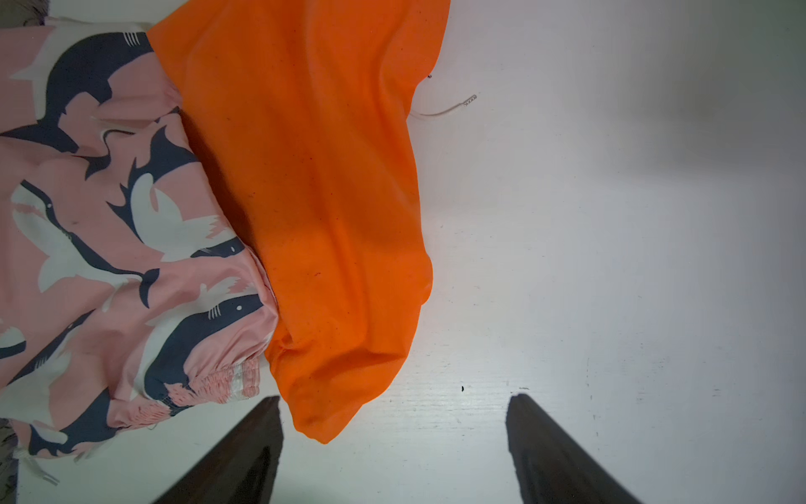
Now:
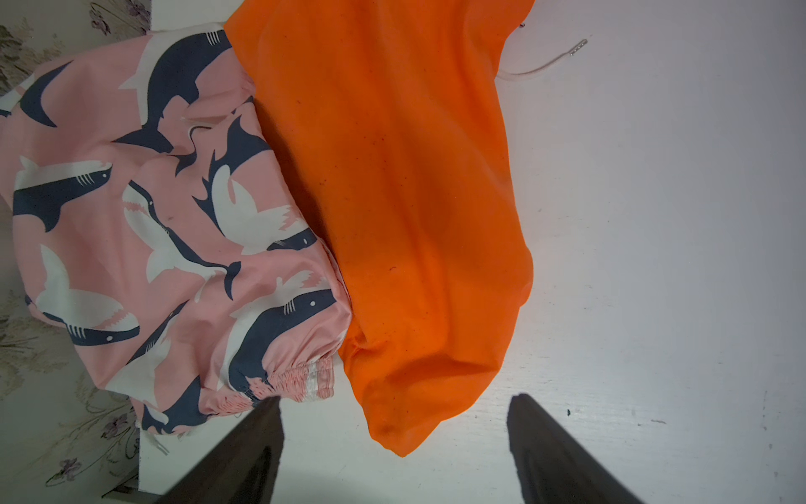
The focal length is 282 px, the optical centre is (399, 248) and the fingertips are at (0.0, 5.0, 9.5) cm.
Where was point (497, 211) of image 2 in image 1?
[405, 226]
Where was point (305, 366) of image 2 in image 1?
[230, 368]
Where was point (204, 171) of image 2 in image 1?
[122, 177]
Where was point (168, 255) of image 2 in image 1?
[69, 262]
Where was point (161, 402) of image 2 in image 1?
[59, 419]
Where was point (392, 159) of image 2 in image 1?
[319, 177]
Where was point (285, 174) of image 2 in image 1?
[213, 186]
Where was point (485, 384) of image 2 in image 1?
[396, 370]
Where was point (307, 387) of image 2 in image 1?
[231, 388]
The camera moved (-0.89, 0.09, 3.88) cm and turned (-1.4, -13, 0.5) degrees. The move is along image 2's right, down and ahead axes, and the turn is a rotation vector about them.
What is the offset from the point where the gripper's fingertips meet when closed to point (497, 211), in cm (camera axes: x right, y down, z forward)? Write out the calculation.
In image 1: (405, 226)
Lens distortion: small
Corrected for the turn = (405, 226) rotated by (1.4, 13, -0.5) degrees = (470, 218)
Parallax in x = 470 - 497 = -27 px
Pixels from centre = 470 - 399 = 71 px
Depth = (focal length × move right - pixels from centre × move ahead) / parallax = (282 × (-0.89) - 71 × 3.88) / (-27) = (-250.98 - 275.48) / (-27) = -526.46 / (-27) = 19.5 cm
Right of the camera ≈ 6.8 cm
Down from the camera ≈ -2.4 cm
Offset = (right, down, depth) - fingertips = (6.8, -2.4, 19.5) - (0.0, 5.0, 9.5) = (6.8, -7.4, 10.0) cm
Between the fingers? no
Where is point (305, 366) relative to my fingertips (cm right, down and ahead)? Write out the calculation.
In image 1: (230, 368)
Lens distortion: small
Corrected for the turn = (230, 368) rotated by (1.4, 13, -0.5) degrees = (310, 350)
Parallax in y = 350 - 366 = -16 px
Pixels from centre = 350 - 248 = 102 px
Depth = (focal length × move down - pixels from centre × move ahead) / parallax = (282 × 0.09 - 102 × 3.88) / (-16) = (25.38 - 395.76) / (-16) = -370.38 / (-16) = 23.1 cm
Right of the camera ≈ -7.7 cm
Down from the camera ≈ 9.1 cm
Offset = (right, down, depth) - fingertips = (-7.7, 9.1, 23.1) - (0.0, 5.0, 9.5) = (-7.7, 4.1, 13.6) cm
Between the fingers? no
